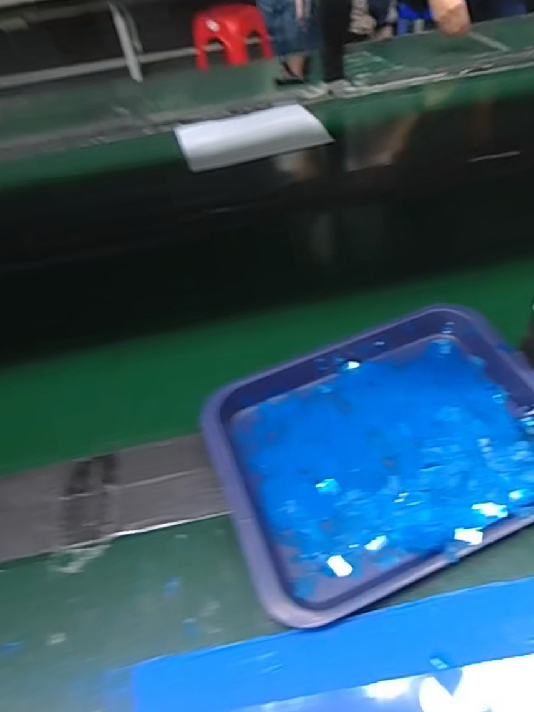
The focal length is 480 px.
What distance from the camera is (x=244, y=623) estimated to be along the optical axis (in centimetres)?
33.9

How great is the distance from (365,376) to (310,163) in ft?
3.002

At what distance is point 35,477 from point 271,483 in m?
0.222

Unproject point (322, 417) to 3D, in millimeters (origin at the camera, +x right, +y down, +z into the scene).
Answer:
(52, 57, 436)

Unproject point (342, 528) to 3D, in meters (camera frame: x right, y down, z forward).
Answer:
(0.060, 0.135, 0.372)

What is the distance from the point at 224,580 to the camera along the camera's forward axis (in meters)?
0.357

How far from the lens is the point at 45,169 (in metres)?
0.848

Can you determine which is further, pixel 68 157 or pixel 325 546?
pixel 68 157

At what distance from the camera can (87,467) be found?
446 mm

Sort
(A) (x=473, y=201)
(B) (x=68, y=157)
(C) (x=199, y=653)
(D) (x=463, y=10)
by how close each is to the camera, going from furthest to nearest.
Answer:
(A) (x=473, y=201) > (D) (x=463, y=10) > (B) (x=68, y=157) > (C) (x=199, y=653)

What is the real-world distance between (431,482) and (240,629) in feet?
0.596

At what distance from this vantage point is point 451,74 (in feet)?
3.427

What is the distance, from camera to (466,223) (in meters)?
1.429

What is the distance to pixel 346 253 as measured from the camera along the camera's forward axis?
143.7cm

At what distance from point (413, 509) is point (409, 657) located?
10.2 cm

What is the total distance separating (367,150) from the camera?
1331 millimetres

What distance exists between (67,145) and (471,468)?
3.302 ft

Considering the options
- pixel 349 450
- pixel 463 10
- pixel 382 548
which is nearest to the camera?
pixel 382 548

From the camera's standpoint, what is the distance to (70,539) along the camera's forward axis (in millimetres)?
411

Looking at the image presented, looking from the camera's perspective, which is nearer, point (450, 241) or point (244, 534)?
point (244, 534)

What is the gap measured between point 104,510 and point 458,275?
136.5 cm

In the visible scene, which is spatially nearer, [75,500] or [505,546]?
[505,546]

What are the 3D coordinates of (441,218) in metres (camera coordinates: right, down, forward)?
(0.539, -0.421, 1.434)
